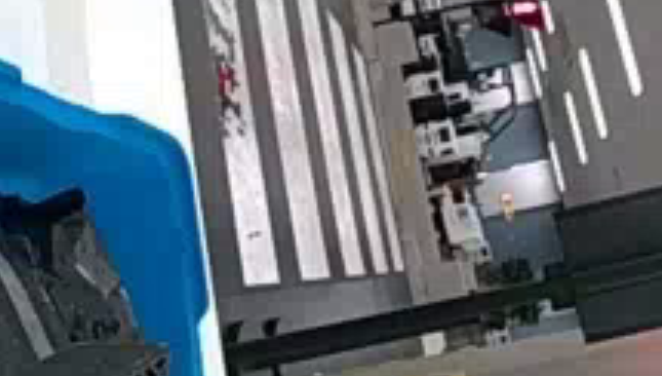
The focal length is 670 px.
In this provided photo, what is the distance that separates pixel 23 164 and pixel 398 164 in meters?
7.16

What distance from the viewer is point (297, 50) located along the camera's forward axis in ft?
13.75

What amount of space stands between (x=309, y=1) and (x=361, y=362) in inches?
100.70

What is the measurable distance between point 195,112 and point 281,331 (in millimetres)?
1036

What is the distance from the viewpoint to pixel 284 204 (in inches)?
133.46

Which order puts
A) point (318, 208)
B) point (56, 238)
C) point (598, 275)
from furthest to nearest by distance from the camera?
point (318, 208) > point (598, 275) > point (56, 238)

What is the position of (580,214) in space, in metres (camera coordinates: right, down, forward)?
(0.644, 0.068, 1.669)

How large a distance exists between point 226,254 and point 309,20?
8.714 ft

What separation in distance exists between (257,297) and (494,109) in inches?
277.27

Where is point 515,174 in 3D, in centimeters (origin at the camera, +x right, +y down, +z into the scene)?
(265.9, -19.9, 938.8)

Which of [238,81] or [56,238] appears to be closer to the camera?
[56,238]

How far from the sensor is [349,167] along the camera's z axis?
482.5 cm

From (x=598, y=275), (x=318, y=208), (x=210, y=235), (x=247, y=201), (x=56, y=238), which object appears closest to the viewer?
(x=56, y=238)

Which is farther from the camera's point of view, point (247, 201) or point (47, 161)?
point (247, 201)

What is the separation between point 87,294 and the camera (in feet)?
1.19

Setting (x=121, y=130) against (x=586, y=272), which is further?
(x=586, y=272)

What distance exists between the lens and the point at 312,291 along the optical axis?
356.5 cm

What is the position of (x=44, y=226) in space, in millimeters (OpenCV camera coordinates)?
(-139, 18, 349)

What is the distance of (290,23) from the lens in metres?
4.21

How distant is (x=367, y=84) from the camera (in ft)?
21.96

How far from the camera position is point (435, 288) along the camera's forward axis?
722.5 centimetres

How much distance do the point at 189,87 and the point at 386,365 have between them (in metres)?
1.34

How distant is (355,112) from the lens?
580.7 centimetres
